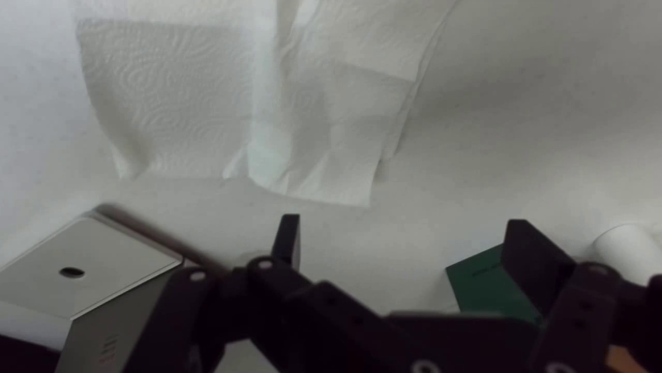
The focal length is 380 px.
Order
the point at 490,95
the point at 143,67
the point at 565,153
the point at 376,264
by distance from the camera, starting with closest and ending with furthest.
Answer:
the point at 143,67 < the point at 490,95 < the point at 565,153 < the point at 376,264

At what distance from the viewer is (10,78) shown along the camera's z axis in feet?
0.815

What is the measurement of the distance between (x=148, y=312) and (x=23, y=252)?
0.135m

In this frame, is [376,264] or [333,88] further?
[376,264]

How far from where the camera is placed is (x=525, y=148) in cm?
35.2

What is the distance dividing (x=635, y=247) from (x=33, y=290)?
0.667 m

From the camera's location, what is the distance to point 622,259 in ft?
1.426

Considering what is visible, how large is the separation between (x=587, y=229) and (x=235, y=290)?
48.1cm

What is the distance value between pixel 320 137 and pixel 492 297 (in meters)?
0.267

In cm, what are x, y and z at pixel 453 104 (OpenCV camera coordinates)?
(9.5, -6.6, 30.2)

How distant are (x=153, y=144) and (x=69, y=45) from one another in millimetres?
86

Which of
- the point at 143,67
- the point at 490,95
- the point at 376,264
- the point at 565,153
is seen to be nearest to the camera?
the point at 143,67

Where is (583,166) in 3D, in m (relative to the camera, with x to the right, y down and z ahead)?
(0.247, -0.022, 0.377)

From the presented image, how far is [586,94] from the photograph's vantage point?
0.316 m

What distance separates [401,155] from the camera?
335mm

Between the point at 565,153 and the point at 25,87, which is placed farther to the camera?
the point at 565,153

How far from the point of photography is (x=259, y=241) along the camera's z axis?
1.347ft

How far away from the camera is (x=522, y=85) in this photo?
300 millimetres

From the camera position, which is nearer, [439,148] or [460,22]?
[460,22]

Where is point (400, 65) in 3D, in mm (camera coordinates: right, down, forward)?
(47, -87, 270)

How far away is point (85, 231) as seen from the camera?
341 millimetres

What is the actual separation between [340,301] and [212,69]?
21.6 centimetres

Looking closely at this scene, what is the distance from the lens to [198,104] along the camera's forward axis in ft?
0.909
